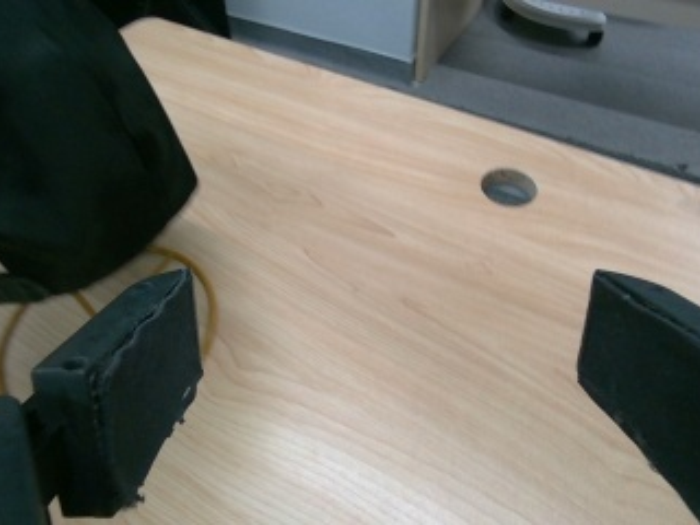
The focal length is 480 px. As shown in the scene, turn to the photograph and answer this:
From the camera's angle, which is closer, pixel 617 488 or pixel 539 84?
pixel 617 488

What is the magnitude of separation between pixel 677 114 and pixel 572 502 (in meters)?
1.552

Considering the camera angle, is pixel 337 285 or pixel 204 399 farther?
pixel 337 285

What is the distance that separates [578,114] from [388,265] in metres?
1.323

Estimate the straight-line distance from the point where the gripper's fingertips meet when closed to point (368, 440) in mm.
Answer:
220

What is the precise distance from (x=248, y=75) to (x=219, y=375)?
0.381m

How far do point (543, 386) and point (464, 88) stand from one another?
4.595ft

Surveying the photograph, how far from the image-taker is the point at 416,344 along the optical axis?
34.4cm

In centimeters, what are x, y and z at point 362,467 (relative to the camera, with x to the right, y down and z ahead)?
(0.8, 12.7, 29.5)

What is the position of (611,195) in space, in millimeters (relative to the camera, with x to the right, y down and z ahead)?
(236, -60, 428)

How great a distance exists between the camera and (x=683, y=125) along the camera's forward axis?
55.01 inches

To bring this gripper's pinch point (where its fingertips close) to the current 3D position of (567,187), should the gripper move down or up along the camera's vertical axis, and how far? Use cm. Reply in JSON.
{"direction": "up", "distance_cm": 7.6}

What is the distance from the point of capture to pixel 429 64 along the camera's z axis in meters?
1.571

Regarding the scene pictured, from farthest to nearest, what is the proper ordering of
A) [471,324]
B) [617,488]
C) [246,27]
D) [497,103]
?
1. [246,27]
2. [497,103]
3. [471,324]
4. [617,488]

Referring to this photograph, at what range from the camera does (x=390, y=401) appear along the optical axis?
319mm

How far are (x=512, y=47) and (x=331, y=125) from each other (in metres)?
1.470

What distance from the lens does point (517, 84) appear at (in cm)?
154.9

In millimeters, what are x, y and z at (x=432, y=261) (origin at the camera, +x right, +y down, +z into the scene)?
(67, -1, 388)

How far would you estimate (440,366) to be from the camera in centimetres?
33.3

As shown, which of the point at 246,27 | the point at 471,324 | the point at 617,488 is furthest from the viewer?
the point at 246,27

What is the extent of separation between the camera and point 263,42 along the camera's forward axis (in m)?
1.743

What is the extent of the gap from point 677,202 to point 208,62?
0.529m

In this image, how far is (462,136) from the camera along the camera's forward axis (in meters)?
0.482

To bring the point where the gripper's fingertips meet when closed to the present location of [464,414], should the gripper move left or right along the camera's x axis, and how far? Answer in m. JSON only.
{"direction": "right", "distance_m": 0.067}

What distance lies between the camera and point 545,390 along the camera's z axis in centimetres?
32.0

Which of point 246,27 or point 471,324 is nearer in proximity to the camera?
point 471,324

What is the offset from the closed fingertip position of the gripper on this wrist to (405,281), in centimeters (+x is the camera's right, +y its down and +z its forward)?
(3.6, 0.8, 26.5)
